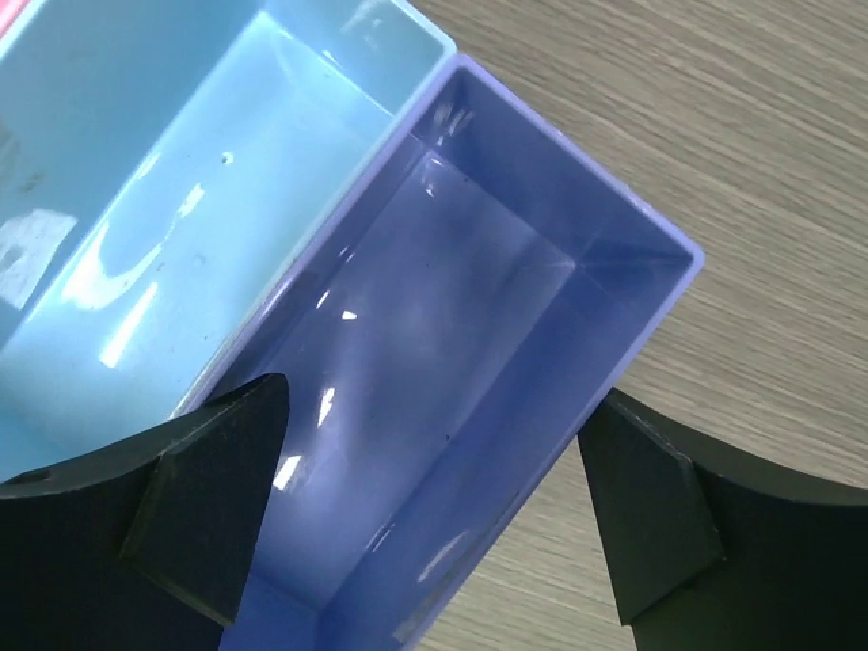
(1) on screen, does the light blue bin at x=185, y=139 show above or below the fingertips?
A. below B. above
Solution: B
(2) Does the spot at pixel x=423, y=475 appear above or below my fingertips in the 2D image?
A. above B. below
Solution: B
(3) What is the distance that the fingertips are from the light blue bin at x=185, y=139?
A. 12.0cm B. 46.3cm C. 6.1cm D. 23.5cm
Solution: A
